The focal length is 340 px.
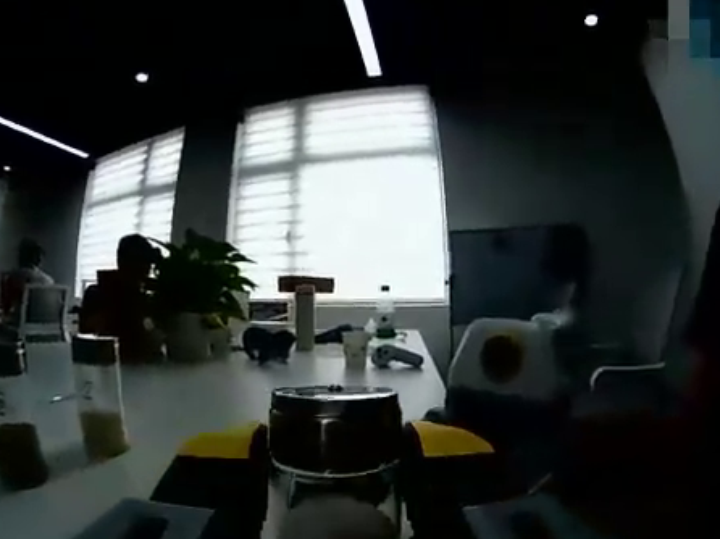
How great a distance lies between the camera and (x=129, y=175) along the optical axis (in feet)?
9.84

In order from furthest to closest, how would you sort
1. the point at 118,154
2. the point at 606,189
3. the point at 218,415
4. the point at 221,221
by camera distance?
the point at 118,154
the point at 221,221
the point at 606,189
the point at 218,415

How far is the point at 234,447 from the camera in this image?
0.280 feet

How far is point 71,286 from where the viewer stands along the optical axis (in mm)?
2965

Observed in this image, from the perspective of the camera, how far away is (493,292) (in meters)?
1.93

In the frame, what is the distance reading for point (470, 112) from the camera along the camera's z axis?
2.31 metres

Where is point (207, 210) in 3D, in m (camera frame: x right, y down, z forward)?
(-1.295, -0.510, 2.667)

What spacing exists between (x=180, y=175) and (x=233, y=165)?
61.4 cm

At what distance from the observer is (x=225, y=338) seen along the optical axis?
2.854 feet

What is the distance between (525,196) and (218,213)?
7.836 ft

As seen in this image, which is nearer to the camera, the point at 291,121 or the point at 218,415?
the point at 218,415

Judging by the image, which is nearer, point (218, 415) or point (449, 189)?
point (218, 415)

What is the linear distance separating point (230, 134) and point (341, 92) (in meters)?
1.05

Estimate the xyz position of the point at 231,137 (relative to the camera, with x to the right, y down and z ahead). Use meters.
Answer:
(-1.127, -1.181, 2.717)

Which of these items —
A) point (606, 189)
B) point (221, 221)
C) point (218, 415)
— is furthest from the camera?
point (221, 221)

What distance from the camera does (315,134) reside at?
2.63 metres

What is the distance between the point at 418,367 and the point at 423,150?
2.03 metres

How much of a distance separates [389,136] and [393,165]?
0.829 feet

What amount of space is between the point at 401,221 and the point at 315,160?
0.85 m

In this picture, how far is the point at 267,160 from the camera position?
2.68m

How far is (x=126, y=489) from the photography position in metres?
0.18

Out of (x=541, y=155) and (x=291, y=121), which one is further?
(x=291, y=121)

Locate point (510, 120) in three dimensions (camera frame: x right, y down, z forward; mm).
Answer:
(1152, -1124, 2216)
